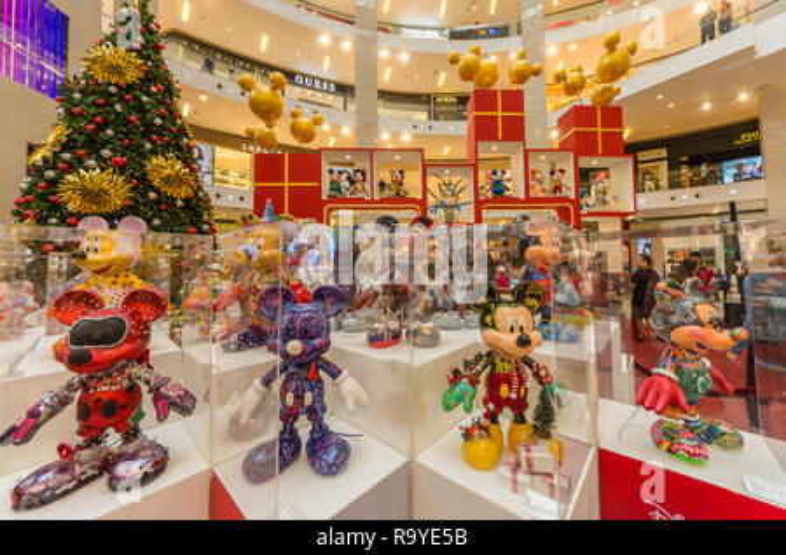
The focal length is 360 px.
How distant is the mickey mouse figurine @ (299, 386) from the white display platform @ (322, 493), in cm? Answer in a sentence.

The white display platform @ (322, 493) and the mickey mouse figurine @ (299, 386) sit about 27.7 cm from each other.

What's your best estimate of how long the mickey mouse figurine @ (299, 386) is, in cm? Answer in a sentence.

Taking its longest dimension, the mickey mouse figurine @ (299, 386) measures about 49.5 cm.

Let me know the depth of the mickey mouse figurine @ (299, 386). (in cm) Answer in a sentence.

The z-distance from the camera to the mickey mouse figurine @ (299, 386) is 102.6 cm.

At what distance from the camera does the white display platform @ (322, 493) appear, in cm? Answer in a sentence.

The z-distance from the camera to the white display platform @ (322, 493) is 94.3 cm.

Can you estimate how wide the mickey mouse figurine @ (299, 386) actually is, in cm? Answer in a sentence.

The estimated width of the mickey mouse figurine @ (299, 386) is 31.7 cm.

